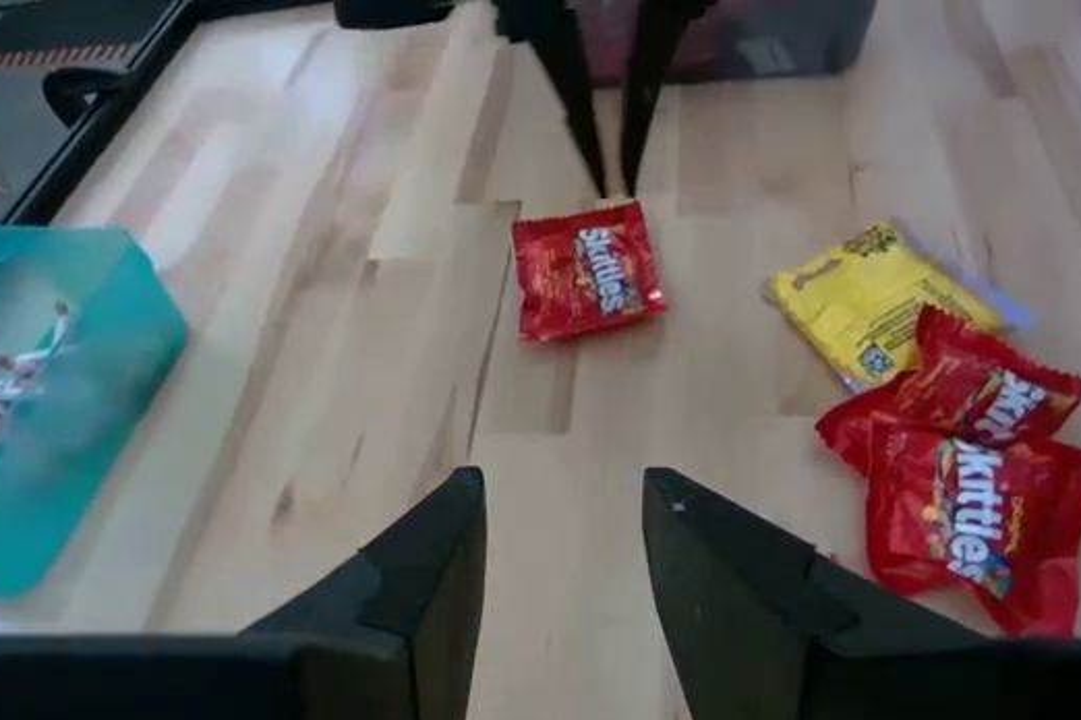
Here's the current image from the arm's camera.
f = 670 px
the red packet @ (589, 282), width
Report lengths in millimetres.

It's about 66 millimeters across.

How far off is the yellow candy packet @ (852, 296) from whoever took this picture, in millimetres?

Roughly 289 millimeters from the viewpoint.

